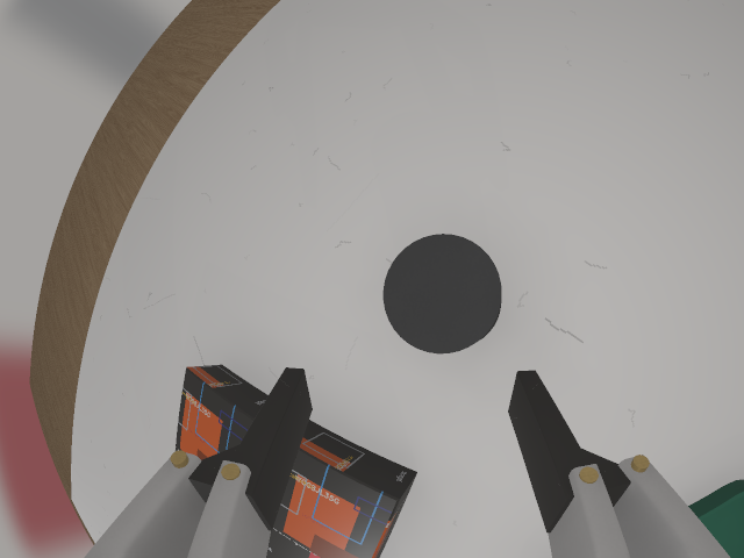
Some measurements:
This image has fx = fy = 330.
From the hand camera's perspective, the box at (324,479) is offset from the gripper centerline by 4 cm down.
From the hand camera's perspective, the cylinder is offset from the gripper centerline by 3 cm up.
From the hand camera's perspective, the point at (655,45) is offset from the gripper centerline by 16 cm up.
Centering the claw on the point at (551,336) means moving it 6 cm to the right and 0 cm up.
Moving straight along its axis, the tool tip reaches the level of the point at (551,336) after 3 cm.
